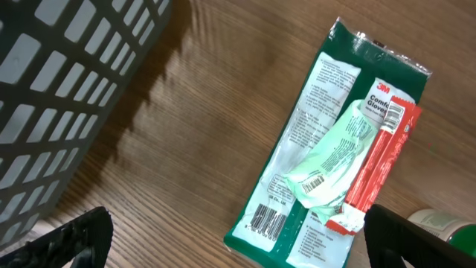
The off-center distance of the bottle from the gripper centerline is 21.1 cm right.
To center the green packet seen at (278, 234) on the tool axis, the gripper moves 4.4 cm right and 14.7 cm down.
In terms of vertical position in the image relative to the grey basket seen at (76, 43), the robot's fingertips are further down.
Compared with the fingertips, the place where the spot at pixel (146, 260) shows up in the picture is lower.
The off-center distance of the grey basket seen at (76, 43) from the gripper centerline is 11.4 cm left.
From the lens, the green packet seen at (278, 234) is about 26.9 cm away.
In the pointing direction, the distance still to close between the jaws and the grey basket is 10.8 cm.
